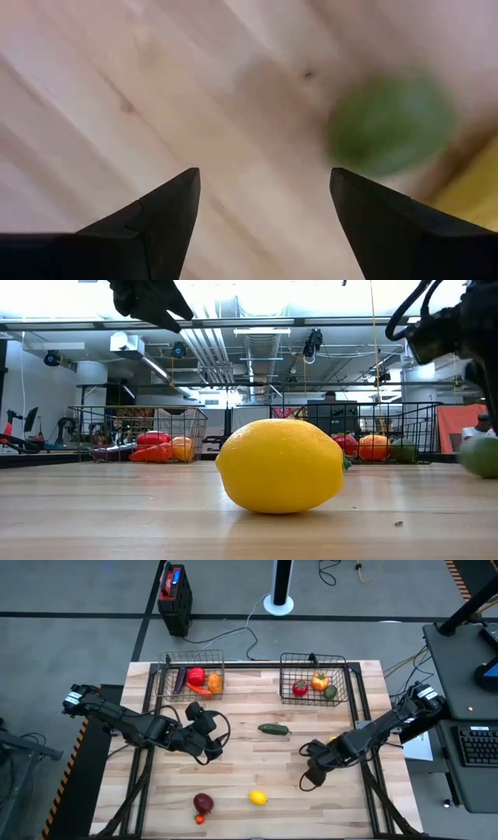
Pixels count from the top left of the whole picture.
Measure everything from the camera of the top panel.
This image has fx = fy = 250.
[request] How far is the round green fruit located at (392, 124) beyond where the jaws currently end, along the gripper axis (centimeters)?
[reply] 4
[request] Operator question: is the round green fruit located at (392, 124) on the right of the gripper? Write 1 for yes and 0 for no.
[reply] 1
